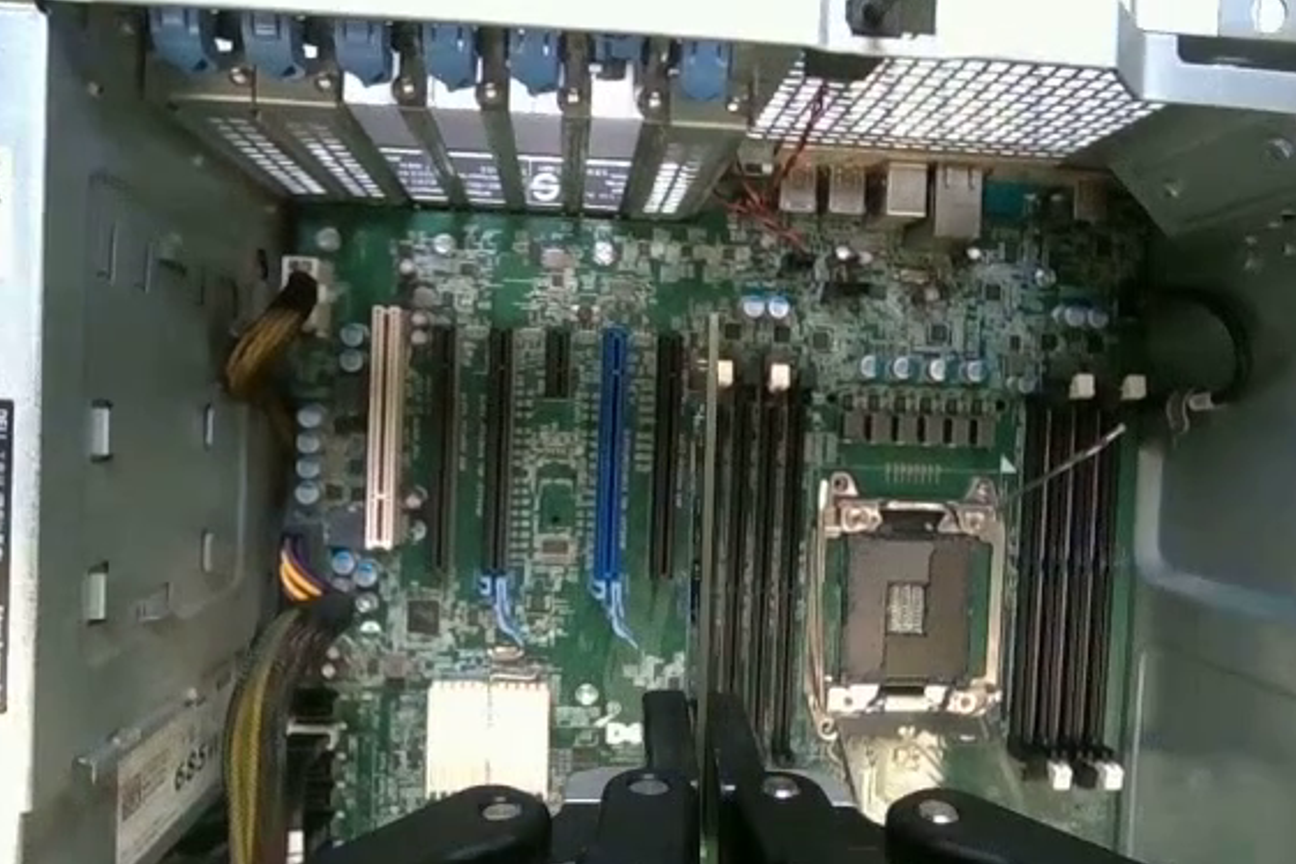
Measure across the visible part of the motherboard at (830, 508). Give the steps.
True size ≈ 32.1 cm
Endpoints: (289, 507), (1127, 509)
Size in the image = √((1127 - 289)² + (509 - 507)²) = 838 px
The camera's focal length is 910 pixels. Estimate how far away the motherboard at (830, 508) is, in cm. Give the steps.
Distance = focal length × true size / size in the image = 910 × 32.1 / 838 = 34.9 cm
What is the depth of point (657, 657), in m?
0.34
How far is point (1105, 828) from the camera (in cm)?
35.7
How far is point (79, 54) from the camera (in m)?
0.19
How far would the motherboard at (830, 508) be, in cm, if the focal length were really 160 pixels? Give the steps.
Distance = focal length × true size / size in the image = 160 × 32.1 / 838 = 6.1 cm
